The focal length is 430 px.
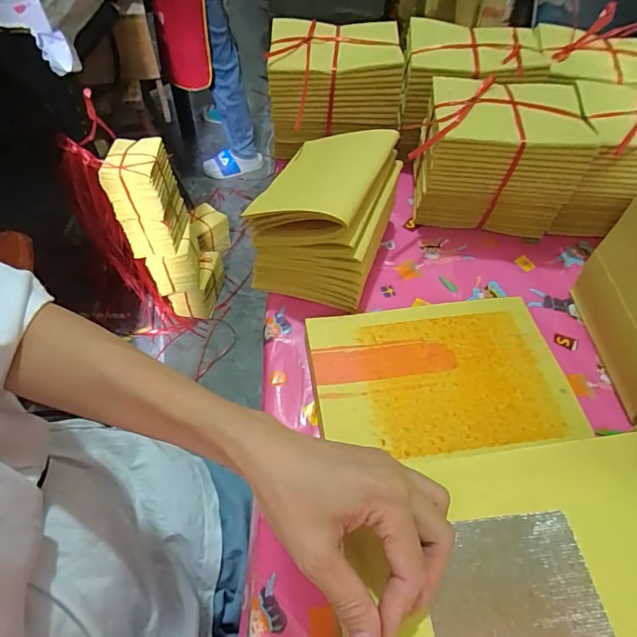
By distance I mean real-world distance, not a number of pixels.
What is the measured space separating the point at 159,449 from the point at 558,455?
0.392 metres

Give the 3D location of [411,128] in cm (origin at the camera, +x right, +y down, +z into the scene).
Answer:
(11.8, -24.2, 55.1)

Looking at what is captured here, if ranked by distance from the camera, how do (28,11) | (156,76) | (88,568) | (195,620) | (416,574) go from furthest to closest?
(156,76) > (28,11) > (195,620) > (88,568) > (416,574)

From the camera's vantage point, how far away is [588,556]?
27.3 cm

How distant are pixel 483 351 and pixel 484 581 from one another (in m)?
0.208

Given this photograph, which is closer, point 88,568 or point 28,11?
point 88,568

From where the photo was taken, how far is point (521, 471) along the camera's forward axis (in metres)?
0.301

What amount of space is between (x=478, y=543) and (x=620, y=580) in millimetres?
85

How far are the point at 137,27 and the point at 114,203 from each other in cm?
52.5

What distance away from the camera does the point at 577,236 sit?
536 mm

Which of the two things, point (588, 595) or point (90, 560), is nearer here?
point (588, 595)

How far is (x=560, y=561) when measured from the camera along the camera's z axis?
27.2 cm

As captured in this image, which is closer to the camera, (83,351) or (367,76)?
(83,351)

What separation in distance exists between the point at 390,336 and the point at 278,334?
114mm

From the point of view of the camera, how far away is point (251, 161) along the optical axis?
1682 mm

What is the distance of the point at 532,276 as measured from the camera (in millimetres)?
500

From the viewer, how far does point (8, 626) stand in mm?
260

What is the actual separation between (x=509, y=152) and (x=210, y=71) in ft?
4.427

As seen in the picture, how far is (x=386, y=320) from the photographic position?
1.422 feet

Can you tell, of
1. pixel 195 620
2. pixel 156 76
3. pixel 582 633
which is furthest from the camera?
pixel 156 76

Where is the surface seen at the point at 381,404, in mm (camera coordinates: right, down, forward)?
(56, 76, 381)

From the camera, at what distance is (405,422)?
373mm

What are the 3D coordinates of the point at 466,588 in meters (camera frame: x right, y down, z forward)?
(0.089, 0.164, 0.262)
